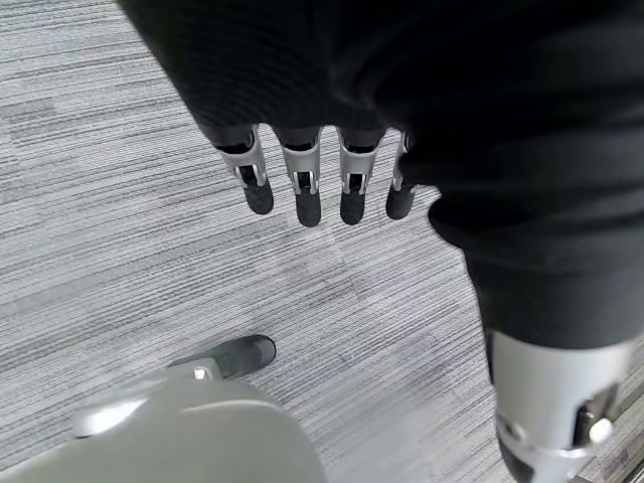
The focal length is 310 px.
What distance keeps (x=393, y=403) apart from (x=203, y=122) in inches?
24.73

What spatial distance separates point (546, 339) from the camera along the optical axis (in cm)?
6.9

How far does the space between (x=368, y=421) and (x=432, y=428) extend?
5.49 inches

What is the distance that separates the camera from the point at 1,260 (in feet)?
1.60

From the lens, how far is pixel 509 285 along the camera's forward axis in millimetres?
66

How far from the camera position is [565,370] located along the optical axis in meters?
0.07

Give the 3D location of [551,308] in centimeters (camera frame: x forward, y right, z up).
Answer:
(6.4, 4.5, -1.0)

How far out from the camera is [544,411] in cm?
7.6

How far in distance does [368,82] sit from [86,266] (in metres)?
0.61

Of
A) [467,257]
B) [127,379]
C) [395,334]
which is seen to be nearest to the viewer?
[467,257]

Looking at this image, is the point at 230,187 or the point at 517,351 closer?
the point at 517,351

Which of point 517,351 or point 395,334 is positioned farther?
point 395,334

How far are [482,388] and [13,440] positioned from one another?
835 millimetres

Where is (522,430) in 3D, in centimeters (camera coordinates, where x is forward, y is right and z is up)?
(8.2, 5.1, -4.5)

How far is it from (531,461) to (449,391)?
0.64 meters

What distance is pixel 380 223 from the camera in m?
0.65

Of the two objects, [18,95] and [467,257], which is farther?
[18,95]

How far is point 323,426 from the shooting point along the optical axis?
56.7 centimetres

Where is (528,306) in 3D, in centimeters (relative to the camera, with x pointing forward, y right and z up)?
(6.6, 4.2, -1.0)

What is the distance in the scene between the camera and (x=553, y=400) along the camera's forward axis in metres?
0.07

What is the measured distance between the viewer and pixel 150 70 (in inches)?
22.88

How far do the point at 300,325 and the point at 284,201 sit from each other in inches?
9.33

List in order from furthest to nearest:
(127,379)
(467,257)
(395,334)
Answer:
(395,334)
(127,379)
(467,257)
